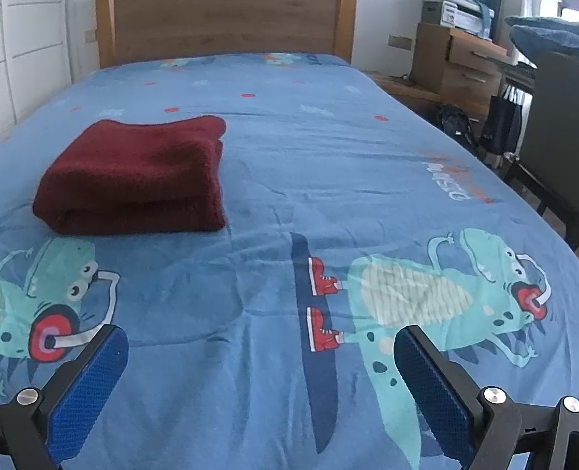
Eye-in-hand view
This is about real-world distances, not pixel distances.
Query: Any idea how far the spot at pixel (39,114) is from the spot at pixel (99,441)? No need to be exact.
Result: Roughly 106 cm in a straight line.
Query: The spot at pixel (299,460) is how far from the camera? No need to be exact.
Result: It's about 17 cm away.
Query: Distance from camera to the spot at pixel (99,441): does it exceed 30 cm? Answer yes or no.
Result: no
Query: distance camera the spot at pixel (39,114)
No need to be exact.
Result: It's about 76 cm away.
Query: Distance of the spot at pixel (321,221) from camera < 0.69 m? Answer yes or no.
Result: yes
